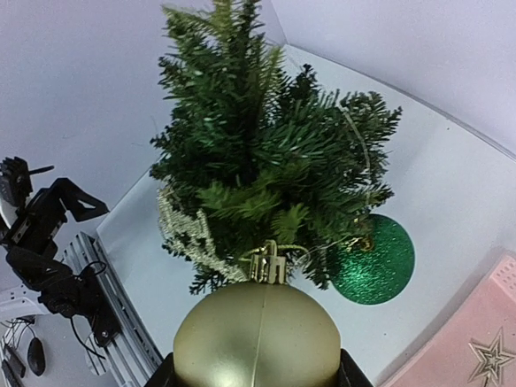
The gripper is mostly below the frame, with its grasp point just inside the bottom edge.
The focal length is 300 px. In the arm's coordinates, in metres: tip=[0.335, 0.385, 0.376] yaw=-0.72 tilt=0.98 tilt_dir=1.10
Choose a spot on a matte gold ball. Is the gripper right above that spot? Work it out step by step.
Matte gold ball: pixel (257, 347)
Going straight down, the gripper lands at: (257, 368)
Offset right in the image ≈ 0.010 m
Offset up in the image ≈ 0.006 m
Image right, in the arm's axes = (cos(yaw), sin(yaw)) = (cos(-0.72), sin(-0.72)) = (0.752, -0.659)
Image up, in the arm's axes = (-sin(yaw), cos(yaw)) = (0.659, 0.752)
Move = offset right × image right + offset up × image up = 0.010 × (0.752, -0.659) + 0.006 × (0.659, 0.752) = (0.011, -0.002) m
Goal = tip + move = (0.335, 0.385) + (0.011, -0.002) = (0.346, 0.383) m
Length of the move = √(0.011² + (-0.002)²) = 0.011 m
Lined up (within 0.02 m)? 0.011 < 0.02, so yes
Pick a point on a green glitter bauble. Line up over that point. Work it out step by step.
Green glitter bauble: pixel (373, 276)
Going straight down, the gripper lands at: (257, 368)
Offset right in the image ≈ 0.046 m
Offset up in the image ≈ 0.058 m
Image right, in the arm's axes = (cos(yaw), sin(yaw)) = (cos(-0.72), sin(-0.72)) = (0.752, -0.659)
Image up, in the arm's axes = (-sin(yaw), cos(yaw)) = (0.659, 0.752)
Move = offset right × image right + offset up × image up = 0.046 × (0.752, -0.659) + 0.058 × (0.659, 0.752) = (0.073, 0.013) m
Goal = tip + move = (0.335, 0.385) + (0.073, 0.013) = (0.408, 0.398) m
Length of the move = √(0.073² + 0.013²) = 0.074 m
Lined up to begin with (within 0.02 m)? 0.074 ≥ 0.02, so no
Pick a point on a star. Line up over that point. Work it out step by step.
Star: pixel (494, 358)
Going straight down, the gripper lands at: (257, 368)
Offset right in the image ≈ 0.230 m
Offset up in the image ≈ -0.044 m (measured parallel to the ground, though from here the point appears above the landing spot)
Image right, in the arm's axes = (cos(yaw), sin(yaw)) = (cos(-0.72), sin(-0.72)) = (0.752, -0.659)
Image up, in the arm's axes = (-sin(yaw), cos(yaw)) = (0.659, 0.752)
Move = offset right × image right + offset up × image up = 0.230 × (0.752, -0.659) + (-0.044) × (0.659, 0.752) = (0.144, -0.185) m
Goal = tip + move = (0.335, 0.385) + (0.144, -0.185) = (0.479, 0.200) m
Length of the move = √(0.144² + (-0.185)²) = 0.234 m
Lined up to begin with (within 0.02 m)? 0.234 ≥ 0.02, so no
